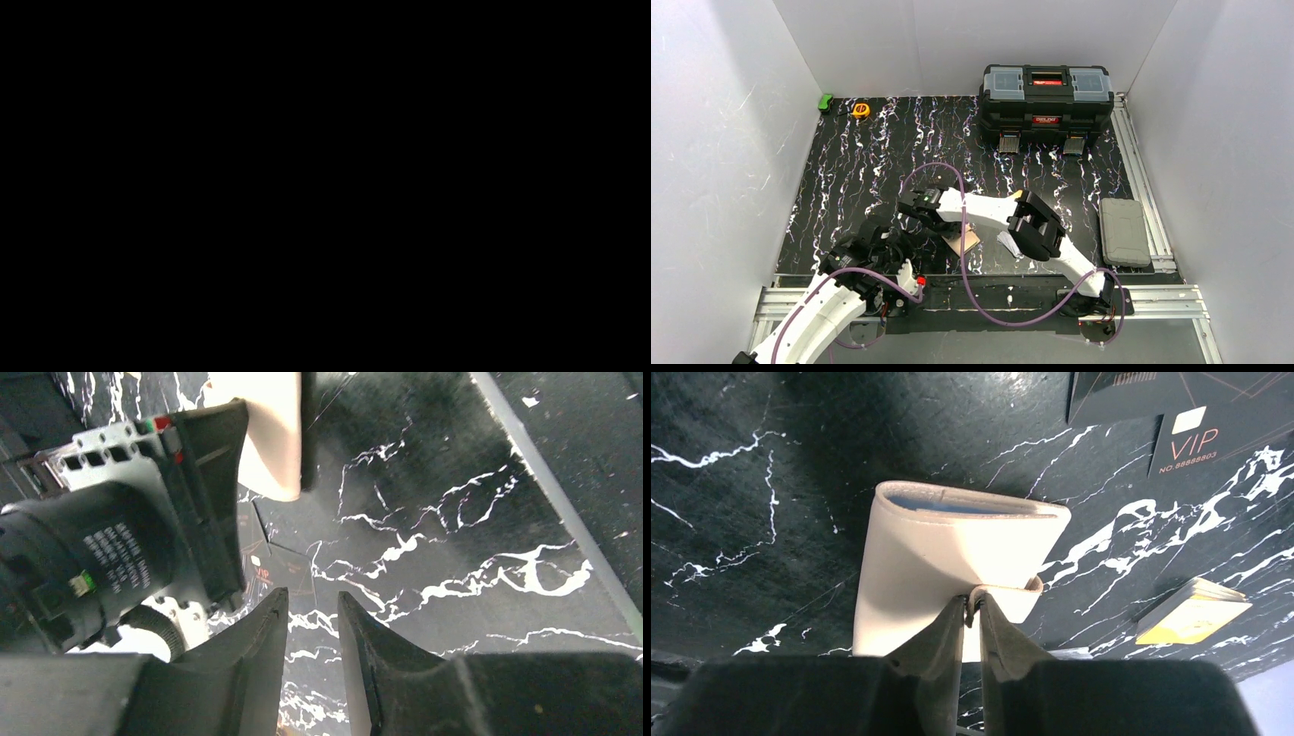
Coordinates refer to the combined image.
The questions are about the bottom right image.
Query: Would you say the yellow card seen at (1194, 614) is less than 37 centimeters from the gripper's fingertips? True or false?
Result: true
Query: Compared with the jaws, is the dark card seen at (1211, 444) on the left or the right?
Result: right
Query: How far must I push the gripper forward so the fingertips line up with the dark card seen at (1211, 444)? No need to be exact.
Result: 4 centimeters
Query: Is the holder seen at (954, 554) positioned less than 6 centimeters from the arm's fingertips? True or false?
Result: true
